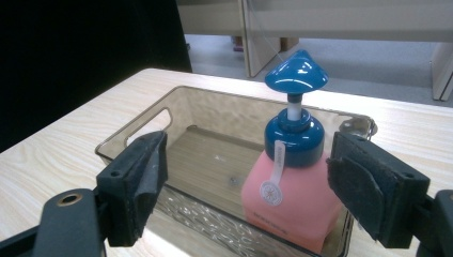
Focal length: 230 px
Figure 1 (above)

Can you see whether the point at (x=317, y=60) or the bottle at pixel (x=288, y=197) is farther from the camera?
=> The point at (x=317, y=60).
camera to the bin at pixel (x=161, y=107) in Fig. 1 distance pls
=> 33 cm.
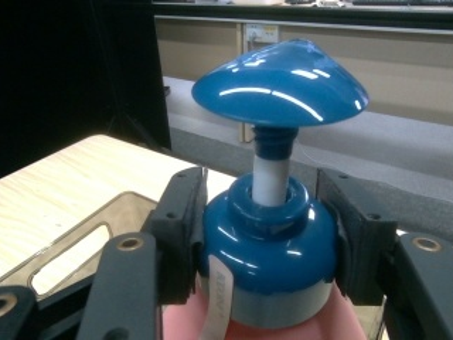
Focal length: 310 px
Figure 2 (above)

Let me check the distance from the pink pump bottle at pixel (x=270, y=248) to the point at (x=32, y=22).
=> 126 cm.
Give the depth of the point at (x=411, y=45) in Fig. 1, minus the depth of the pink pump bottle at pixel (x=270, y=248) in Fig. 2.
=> 190 cm.
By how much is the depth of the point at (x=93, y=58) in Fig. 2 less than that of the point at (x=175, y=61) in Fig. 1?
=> 23 cm.
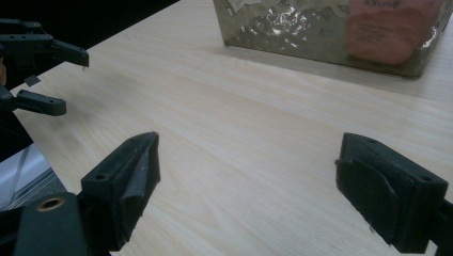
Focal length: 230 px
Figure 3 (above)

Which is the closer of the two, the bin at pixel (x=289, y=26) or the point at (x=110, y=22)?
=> The bin at pixel (x=289, y=26).
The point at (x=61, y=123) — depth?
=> 31 cm.
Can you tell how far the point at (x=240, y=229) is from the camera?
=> 16 cm.
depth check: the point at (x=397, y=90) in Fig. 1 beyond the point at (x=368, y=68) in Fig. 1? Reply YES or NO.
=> NO.
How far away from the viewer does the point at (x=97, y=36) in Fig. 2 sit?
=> 124 cm.
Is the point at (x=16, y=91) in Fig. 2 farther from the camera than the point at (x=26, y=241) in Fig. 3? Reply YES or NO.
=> YES.
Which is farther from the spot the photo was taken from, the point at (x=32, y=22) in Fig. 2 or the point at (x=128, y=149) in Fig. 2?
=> The point at (x=32, y=22) in Fig. 2.
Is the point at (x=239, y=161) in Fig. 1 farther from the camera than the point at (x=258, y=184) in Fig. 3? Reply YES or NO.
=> YES.
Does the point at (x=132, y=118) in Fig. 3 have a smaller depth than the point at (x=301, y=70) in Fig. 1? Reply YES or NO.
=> NO.
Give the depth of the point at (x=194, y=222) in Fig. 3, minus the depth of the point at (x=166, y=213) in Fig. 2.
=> 10 cm.
